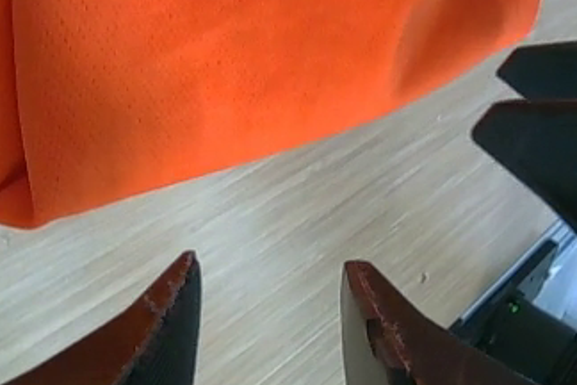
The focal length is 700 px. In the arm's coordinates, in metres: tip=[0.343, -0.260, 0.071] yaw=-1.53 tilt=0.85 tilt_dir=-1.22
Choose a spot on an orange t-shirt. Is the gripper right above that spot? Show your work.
Orange t-shirt: at (255, 16)
Spot straight below the gripper: (158, 190)
Gap right in the image ≈ 0.035 m
Gap up in the image ≈ 0.034 m
Image right, in the arm's axes = (cos(yaw), sin(yaw)) = (cos(-1.53), sin(-1.53)) = (0.041, -0.999)
Image up, in the arm's axes = (-sin(yaw), cos(yaw)) = (0.999, 0.041)
Move = gap right × image right + gap up × image up = 0.035 × (0.041, -0.999) + 0.034 × (0.999, 0.041) = (0.035, -0.034) m
Target = tip + move = (0.343, -0.260) + (0.035, -0.034) = (0.378, -0.294) m
Distance to move = √(0.035² + (-0.034)²) = 0.049 m
Lined up (within 0.02 m)? 0.049 ≥ 0.02, so no
